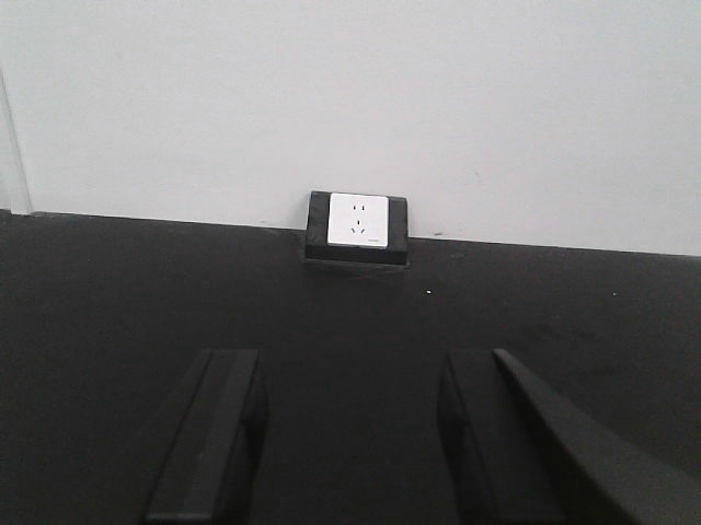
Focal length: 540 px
Q: Camera-to-point (62, 326) range? I need it in centimetres. Format: JSON
A: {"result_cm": 60.3}
Q: In terms of depth, which comes first from the camera: point (134, 213) or point (381, 360)? Format: JSON
A: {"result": "point (381, 360)"}
Q: which one closer to camera, point (24, 326) or point (526, 98)? Format: JSON
A: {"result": "point (24, 326)"}
Q: If I'm looking through this camera, how far away is point (43, 102)? I need it in centimetres. Format: JSON
A: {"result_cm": 75.6}
Q: camera to point (363, 315) distance pls
I need it in centimetres. Format: JSON
A: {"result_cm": 66.1}
Q: What's the length of the vector from point (134, 213) to point (43, 102)? I need it in centimetres. Format: JSON
A: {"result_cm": 19.4}
